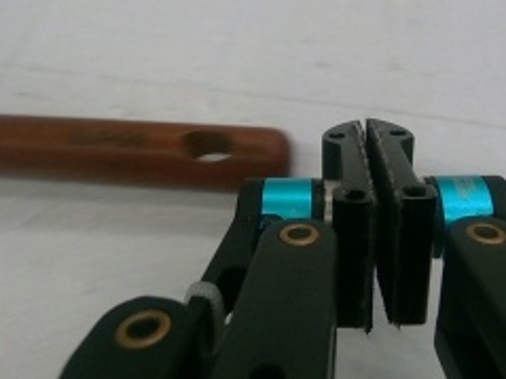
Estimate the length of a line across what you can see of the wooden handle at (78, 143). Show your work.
Real size ~ 1.7 cm
Endpoints: (77, 179), (80, 120)
Size in pixels = sqrt((80 - 77)**2 + (179 - 120)**2) = 59 px
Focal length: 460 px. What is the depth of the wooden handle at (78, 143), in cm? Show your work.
Distance from the camera = focal length * real size / size in pixels = 460 * 1.7 / 59 = 13.3 cm
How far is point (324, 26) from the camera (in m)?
0.164
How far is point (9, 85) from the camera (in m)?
0.156
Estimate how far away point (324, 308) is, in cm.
5.3
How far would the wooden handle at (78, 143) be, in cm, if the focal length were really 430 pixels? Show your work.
Distance from the camera = focal length * real size / size in pixels = 430 * 1.7 / 59 = 12.4 cm
